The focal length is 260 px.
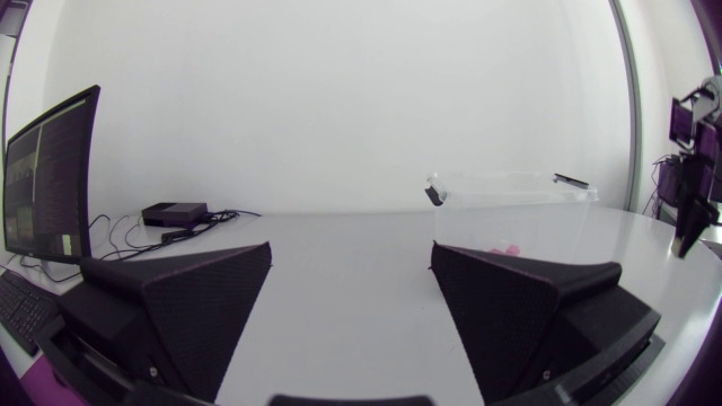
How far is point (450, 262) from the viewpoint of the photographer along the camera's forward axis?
9.0 cm

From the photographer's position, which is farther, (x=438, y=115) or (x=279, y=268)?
(x=438, y=115)

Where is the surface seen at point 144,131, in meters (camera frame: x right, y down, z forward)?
(-0.827, -0.212, 0.770)

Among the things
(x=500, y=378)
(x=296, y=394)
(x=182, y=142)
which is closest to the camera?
(x=500, y=378)

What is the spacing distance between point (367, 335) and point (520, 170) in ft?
2.615

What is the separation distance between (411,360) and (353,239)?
37.9cm

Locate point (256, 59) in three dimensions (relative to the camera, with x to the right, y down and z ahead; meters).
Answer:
(-0.304, -0.405, 0.720)

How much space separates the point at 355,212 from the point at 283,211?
0.779 ft

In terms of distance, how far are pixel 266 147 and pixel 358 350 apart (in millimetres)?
663

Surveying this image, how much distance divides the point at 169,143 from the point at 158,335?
3.256 feet

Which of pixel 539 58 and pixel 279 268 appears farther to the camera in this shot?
pixel 539 58

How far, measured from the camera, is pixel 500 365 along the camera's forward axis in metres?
0.052

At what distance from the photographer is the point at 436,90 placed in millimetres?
729

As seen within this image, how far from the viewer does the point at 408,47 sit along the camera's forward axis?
0.703m

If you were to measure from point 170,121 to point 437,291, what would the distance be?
98.8 centimetres

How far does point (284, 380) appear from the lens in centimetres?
21.4

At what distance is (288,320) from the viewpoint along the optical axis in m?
0.322

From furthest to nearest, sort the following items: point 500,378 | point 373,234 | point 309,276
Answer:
point 373,234 → point 309,276 → point 500,378

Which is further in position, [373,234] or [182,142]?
[182,142]

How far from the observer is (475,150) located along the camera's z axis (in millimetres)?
763

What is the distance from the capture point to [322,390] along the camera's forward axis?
20.3cm

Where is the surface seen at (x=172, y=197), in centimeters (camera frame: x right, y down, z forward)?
(-69.5, 5.5, 82.2)

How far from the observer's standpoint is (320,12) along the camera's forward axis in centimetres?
68.5
